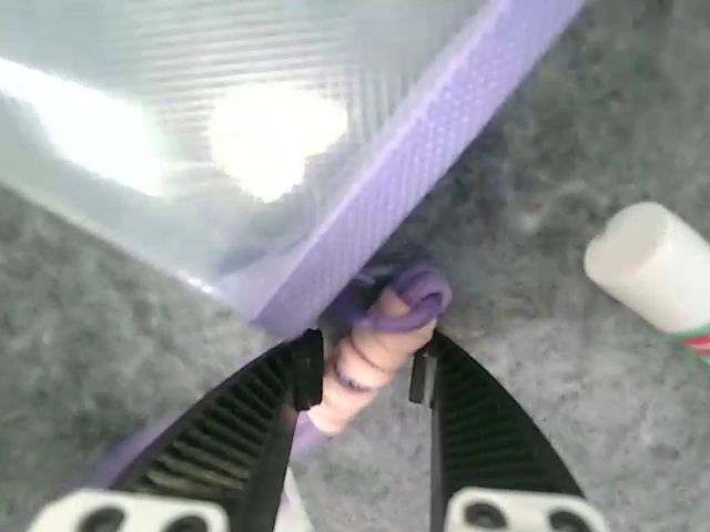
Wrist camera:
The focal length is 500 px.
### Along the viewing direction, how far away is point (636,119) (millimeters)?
Roughly 106 millimeters.

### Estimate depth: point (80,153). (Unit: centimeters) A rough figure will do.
Looks like 11 centimeters.

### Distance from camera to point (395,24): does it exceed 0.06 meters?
yep

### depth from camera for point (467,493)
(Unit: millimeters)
Maybe 75 millimeters.

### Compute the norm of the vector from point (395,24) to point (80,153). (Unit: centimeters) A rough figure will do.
Roughly 7 centimeters.

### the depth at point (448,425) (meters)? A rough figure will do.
0.10 meters from the camera.

